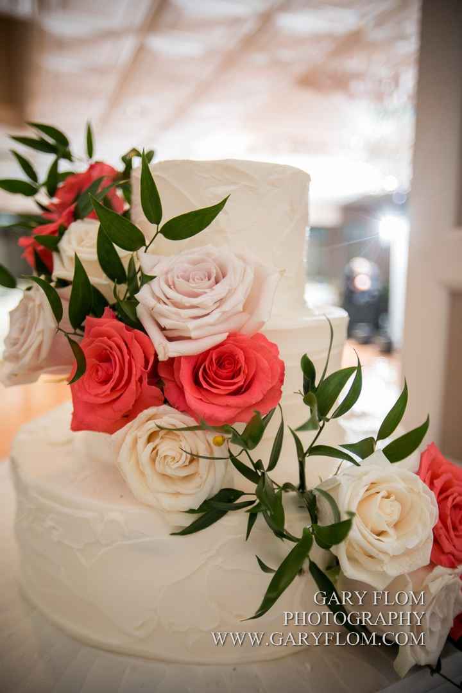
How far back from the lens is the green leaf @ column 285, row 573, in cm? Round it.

36 cm or so.

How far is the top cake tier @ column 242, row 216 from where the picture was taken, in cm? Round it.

Roughly 50 cm from the viewpoint.

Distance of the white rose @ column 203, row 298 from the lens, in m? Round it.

0.38 m or so.

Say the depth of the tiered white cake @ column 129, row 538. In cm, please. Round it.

I'd estimate 44 cm.

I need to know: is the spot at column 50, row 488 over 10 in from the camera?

yes

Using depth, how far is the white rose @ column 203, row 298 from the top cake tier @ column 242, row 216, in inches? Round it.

About 6 in.

